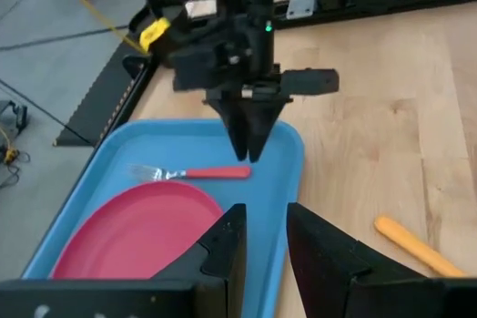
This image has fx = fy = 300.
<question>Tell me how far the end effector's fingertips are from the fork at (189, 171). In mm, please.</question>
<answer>338mm</answer>
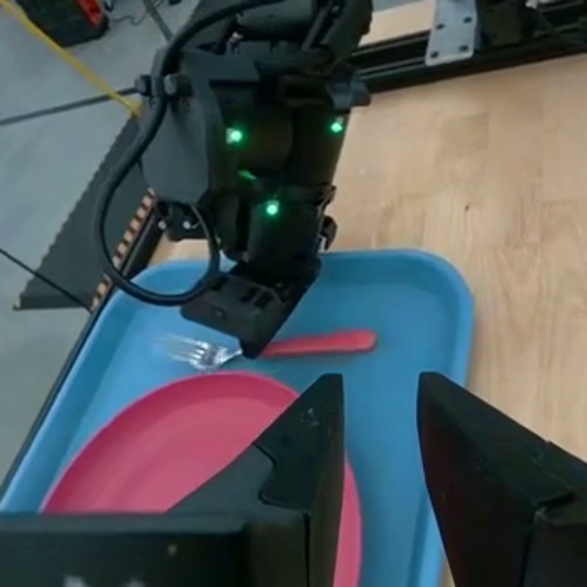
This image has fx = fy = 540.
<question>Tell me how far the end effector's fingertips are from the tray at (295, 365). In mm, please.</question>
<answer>324mm</answer>
